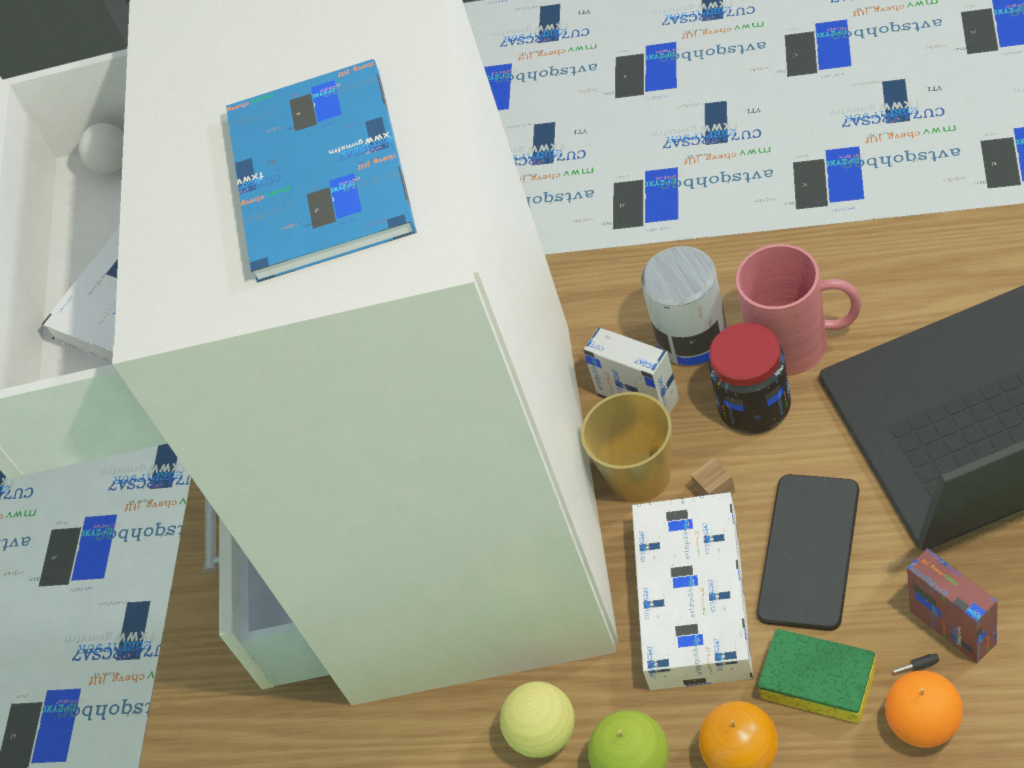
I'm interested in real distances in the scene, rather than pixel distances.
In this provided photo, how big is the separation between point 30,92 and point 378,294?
1.531 ft

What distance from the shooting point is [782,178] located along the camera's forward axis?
2.688m

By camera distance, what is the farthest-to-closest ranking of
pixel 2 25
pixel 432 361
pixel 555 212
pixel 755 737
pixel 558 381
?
pixel 555 212, pixel 2 25, pixel 558 381, pixel 755 737, pixel 432 361

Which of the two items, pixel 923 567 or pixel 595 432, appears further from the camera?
pixel 595 432

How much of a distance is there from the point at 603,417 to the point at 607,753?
34.4 cm

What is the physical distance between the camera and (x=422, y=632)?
59.53 inches

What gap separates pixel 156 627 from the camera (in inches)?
96.98

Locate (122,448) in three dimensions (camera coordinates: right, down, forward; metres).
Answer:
(-0.295, 0.049, 1.292)

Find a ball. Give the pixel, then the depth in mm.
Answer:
(102, 148), 1443 mm

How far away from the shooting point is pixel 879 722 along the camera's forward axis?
148.6 centimetres

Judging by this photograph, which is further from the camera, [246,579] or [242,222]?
[246,579]

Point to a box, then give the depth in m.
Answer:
(952,605), 1.450 m

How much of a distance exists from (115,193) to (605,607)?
563mm

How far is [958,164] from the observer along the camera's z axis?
2.626 metres

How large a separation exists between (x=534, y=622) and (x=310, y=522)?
0.873 feet

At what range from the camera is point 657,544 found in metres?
1.589

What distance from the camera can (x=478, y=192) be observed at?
125.0 centimetres

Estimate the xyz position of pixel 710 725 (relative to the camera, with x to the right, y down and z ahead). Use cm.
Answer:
(17.0, 29.2, 145.8)

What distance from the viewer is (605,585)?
158.1 centimetres
